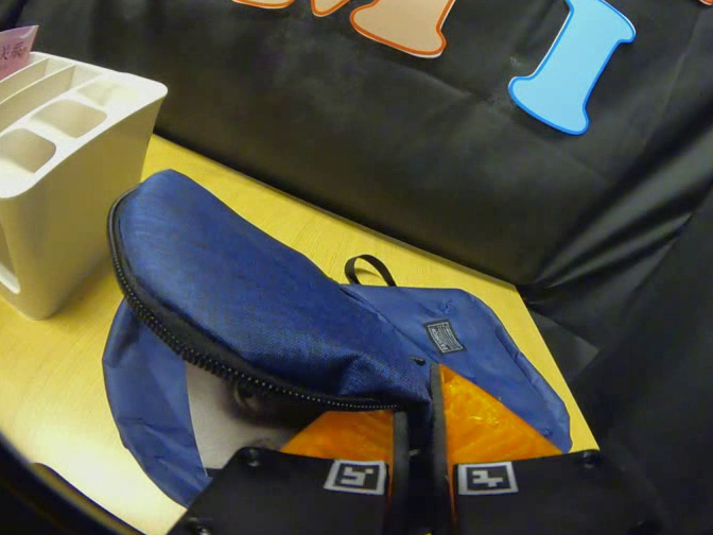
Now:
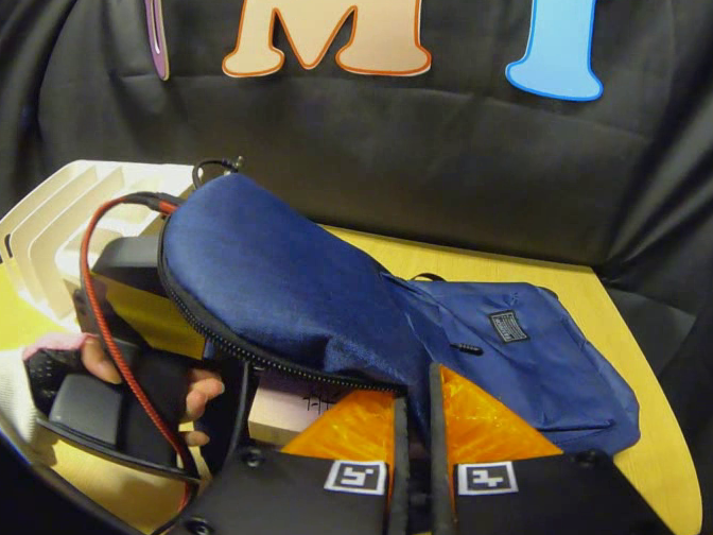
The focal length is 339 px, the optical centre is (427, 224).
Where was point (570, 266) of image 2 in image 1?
[497, 281]
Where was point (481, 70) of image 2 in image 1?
[486, 74]
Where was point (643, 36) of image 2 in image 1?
[642, 91]
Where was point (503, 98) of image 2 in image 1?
[495, 106]
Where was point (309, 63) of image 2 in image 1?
[320, 10]
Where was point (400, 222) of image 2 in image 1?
[348, 200]
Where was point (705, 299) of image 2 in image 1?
[611, 336]
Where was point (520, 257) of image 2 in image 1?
[455, 262]
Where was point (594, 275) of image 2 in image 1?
[517, 294]
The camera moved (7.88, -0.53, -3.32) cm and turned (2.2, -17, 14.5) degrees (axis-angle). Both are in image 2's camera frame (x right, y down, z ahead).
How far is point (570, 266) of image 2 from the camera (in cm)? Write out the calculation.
Match in image 1: (497, 281)
Lens distortion: too large to triangulate
Depth by eye ≈ 64.6 cm
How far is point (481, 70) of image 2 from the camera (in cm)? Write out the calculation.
Match in image 1: (486, 74)
Lens distortion: too large to triangulate
Depth by eye ≈ 49.4 cm
